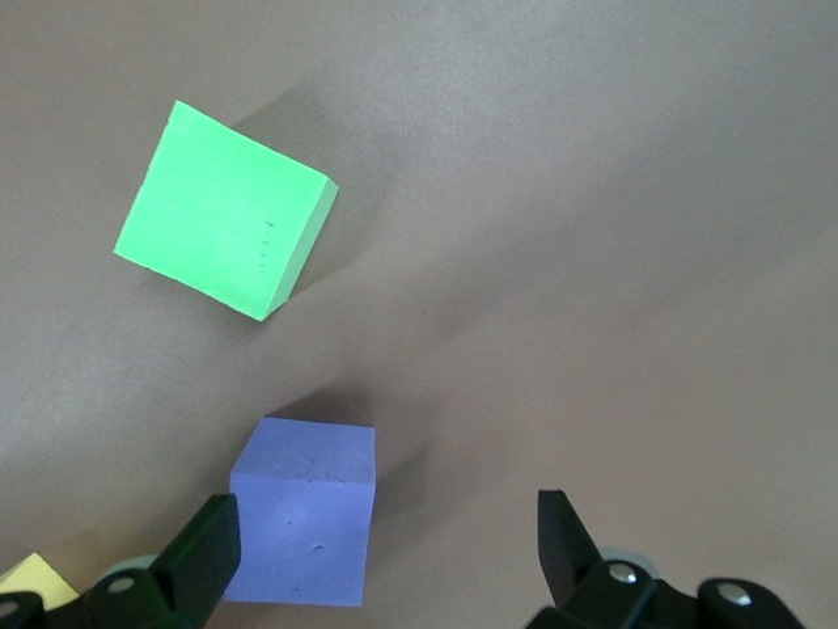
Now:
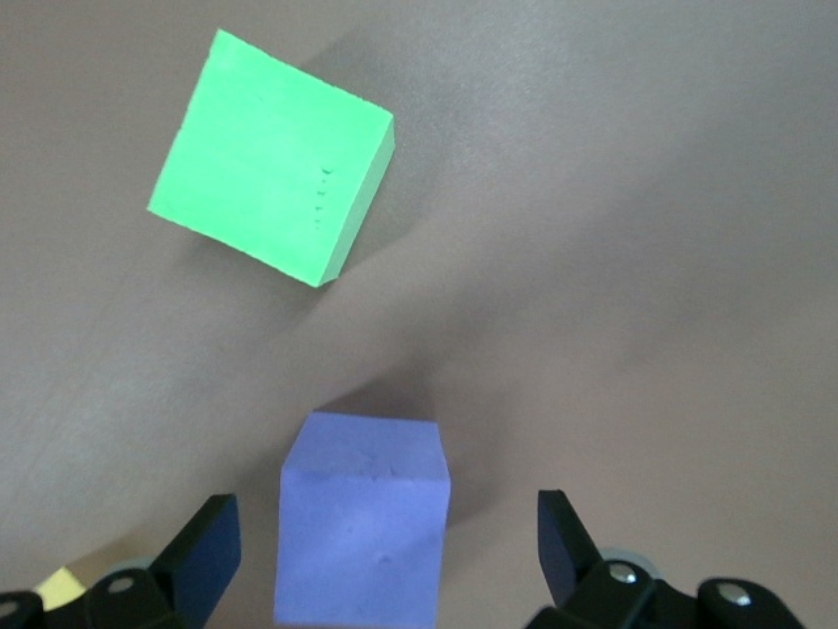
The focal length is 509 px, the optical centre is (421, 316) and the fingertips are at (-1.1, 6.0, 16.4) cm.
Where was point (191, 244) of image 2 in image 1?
[154, 275]
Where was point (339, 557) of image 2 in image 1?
[280, 546]
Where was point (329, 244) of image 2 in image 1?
[272, 285]
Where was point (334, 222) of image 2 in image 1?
[277, 267]
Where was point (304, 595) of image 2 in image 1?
[249, 578]
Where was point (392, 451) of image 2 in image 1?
[329, 455]
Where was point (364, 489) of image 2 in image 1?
[301, 490]
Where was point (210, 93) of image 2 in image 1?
[168, 155]
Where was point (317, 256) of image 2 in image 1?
[262, 295]
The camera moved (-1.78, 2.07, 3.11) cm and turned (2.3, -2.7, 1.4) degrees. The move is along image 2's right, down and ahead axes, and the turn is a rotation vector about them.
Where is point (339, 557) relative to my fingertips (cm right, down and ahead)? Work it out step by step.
Same point in image 1: (280, 546)
Lens distortion: small
Without the rotation = (280, 546) rotated by (-2.3, 2.7, -1.4) degrees = (309, 571)
Shift in x = 309 - 339 = -30 px
Pixels from centre = 309 - 421 = -112 px
Depth = (focal length × move right - pixels from centre × move ahead) / shift = (509 × (-1.78) - (-112) × 3.11) / (-30) = (-906.02 - (-348.32)) / (-30) = -557.7 / (-30) = 18.6 cm
Right of the camera = (x - centre x) × depth / focal length = (339 - 421) × 18.6 / 509 = -3.0 cm
Down from the camera = (y - centre y) × depth / focal length = (557 - 316) × 18.6 / 509 = 8.8 cm
From the fingertips = (right, down, depth) - fingertips = (-3.0, 8.8, 18.6) - (-1.1, 6.0, 16.4) = (-1.9, 2.8, 2.2) cm
Would the fingertips close on that exact spot? no
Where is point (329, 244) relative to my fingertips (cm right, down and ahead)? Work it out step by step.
Same point in image 1: (272, 285)
Lens distortion: small
Without the rotation = (272, 285) rotated by (-2.3, 2.7, -1.4) degrees = (297, 309)
Shift in y = 309 - 244 = 65 px
Pixels from centre = 309 - 316 = -7 px
Depth = (focal length × move down - pixels from centre × move ahead) / shift = (509 × 2.07 - (-7) × 3.11) / 65 = (1053.63 - (-21.77)) / 65 = 1075.4 / 65 = 16.5 cm
Right of the camera = (x - centre x) × depth / focal length = (329 - 421) × 16.5 / 509 = -3.0 cm
Down from the camera = (y - centre y) × depth / focal length = (244 - 316) × 16.5 / 509 = -2.3 cm
From the fingertips = (right, down, depth) - fingertips = (-3.0, -2.3, 16.5) - (-1.1, 6.0, 16.4) = (-1.9, -8.3, 0.1) cm
Would the fingertips close on that exact spot? no
